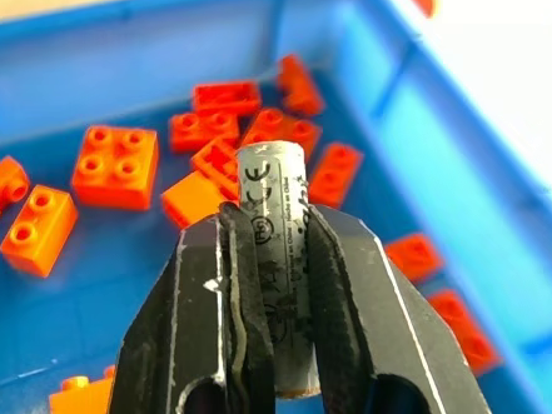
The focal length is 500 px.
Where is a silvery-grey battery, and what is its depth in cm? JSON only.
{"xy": [274, 189], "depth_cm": 9.4}
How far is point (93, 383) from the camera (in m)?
0.162
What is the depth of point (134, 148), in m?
0.207
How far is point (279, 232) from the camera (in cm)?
9.1
